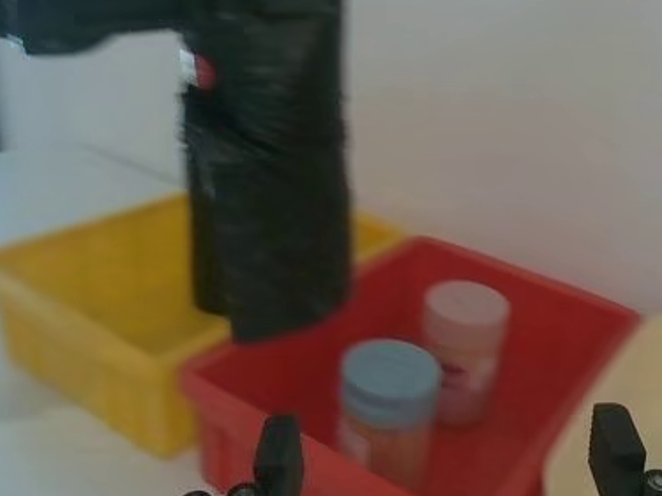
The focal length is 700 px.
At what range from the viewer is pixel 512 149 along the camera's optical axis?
524 millimetres

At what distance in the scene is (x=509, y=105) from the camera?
515 mm

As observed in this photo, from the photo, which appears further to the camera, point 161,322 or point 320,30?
point 161,322

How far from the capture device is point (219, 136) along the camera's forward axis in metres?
0.20

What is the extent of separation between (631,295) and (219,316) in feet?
1.01

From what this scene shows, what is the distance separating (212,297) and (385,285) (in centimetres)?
13.1

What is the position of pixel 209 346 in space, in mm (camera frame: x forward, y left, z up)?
(381, 64, -53)

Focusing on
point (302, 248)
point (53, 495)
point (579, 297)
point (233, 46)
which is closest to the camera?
point (233, 46)

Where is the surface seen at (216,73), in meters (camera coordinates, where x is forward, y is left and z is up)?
(0.198, 0.031, 0.048)

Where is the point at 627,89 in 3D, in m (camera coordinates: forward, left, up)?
(0.457, -0.202, 0.109)

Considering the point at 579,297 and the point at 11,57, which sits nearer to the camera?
the point at 579,297

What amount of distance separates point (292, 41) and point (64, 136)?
2.531 feet

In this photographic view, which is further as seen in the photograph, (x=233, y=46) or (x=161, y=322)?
(x=161, y=322)

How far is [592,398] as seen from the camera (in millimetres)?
345

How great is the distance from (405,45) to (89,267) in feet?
0.96

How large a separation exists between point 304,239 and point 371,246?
324 mm

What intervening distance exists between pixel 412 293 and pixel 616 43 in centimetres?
22.8

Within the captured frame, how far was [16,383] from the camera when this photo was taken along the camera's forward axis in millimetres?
456

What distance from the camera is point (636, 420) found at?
44.1 cm

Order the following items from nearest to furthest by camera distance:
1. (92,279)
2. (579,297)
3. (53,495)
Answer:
(53,495), (579,297), (92,279)

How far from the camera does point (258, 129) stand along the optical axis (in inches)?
7.93

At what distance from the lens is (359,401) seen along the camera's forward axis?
33.2cm

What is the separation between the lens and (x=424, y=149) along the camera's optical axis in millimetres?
572
